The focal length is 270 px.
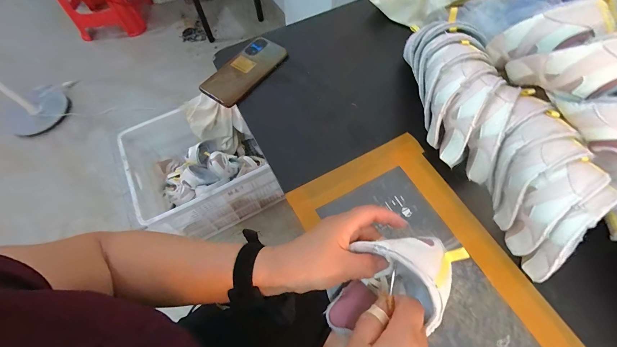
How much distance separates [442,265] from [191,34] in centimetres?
186.6

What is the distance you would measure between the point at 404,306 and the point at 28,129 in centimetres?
195.7

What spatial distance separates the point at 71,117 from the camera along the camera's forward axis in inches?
56.41

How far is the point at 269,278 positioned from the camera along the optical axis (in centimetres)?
27.8

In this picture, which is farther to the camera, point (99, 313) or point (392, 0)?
point (392, 0)

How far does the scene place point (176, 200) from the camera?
1061 mm

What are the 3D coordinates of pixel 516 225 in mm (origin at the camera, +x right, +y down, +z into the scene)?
(251, 62, 331)

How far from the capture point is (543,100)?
32.7 cm

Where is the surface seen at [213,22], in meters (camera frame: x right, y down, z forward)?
(-0.586, -0.927, 1.686)

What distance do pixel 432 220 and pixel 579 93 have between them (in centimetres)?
20.4

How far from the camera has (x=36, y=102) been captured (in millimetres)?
1392

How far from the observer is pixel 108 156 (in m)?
1.370

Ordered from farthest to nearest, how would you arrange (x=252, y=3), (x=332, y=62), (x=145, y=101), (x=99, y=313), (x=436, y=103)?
(x=252, y=3) > (x=145, y=101) > (x=332, y=62) > (x=436, y=103) > (x=99, y=313)

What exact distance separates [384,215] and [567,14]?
291mm

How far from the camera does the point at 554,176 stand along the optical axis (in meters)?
0.287

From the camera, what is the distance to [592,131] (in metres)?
0.285

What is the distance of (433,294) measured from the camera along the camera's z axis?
250 mm

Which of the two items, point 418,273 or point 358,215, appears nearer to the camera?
point 418,273

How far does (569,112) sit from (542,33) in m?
0.093

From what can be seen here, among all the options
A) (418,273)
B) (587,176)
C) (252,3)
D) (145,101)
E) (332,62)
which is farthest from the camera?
(252,3)

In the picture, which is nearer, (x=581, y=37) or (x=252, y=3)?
(x=581, y=37)

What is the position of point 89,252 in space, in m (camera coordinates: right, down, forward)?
(-0.236, 0.085, 0.295)

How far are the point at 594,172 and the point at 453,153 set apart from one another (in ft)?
0.442
